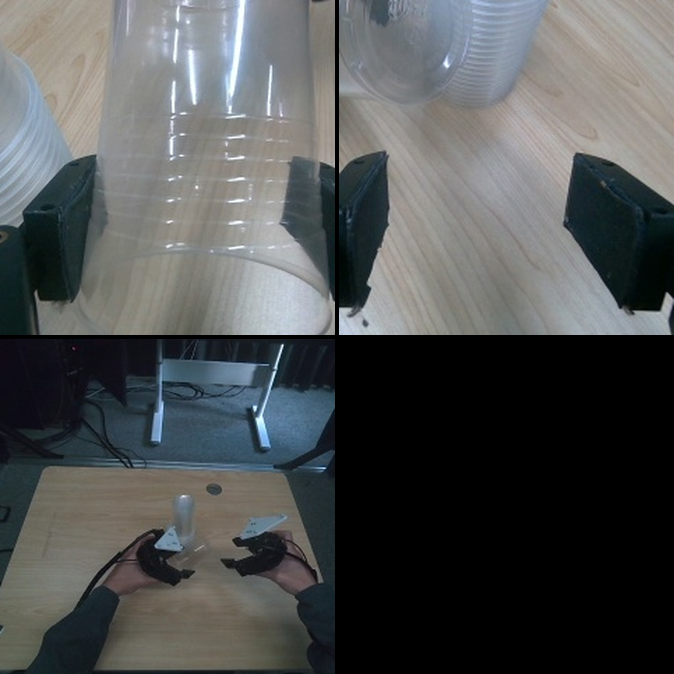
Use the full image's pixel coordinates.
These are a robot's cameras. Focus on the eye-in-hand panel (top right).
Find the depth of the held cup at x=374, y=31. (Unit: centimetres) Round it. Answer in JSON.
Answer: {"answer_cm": 9}
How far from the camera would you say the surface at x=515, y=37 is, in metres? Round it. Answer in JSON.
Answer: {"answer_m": 0.19}
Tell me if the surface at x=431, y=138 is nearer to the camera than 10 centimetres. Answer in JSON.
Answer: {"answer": false}
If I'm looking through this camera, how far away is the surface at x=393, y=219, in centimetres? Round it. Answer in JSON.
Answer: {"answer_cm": 20}
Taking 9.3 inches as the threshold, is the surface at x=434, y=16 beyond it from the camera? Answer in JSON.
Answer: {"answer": false}
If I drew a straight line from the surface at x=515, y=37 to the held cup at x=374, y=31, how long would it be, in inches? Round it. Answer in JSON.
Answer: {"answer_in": 4}
